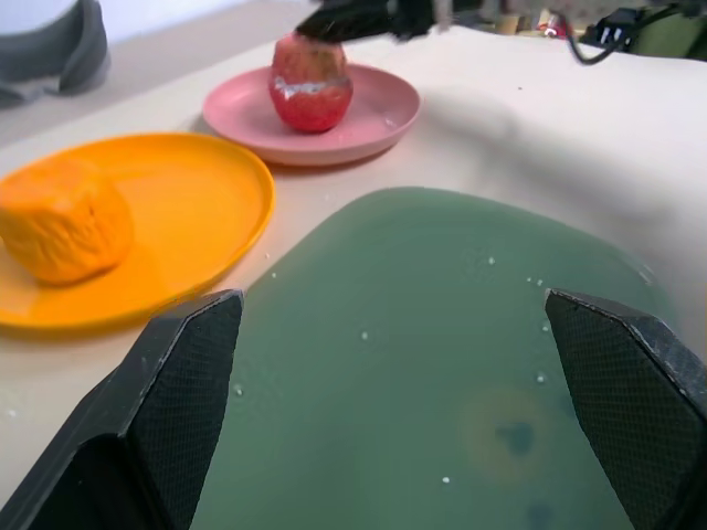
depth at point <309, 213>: 12 inches
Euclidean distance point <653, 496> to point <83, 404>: 3 inches
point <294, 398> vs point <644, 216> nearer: point <294, 398>
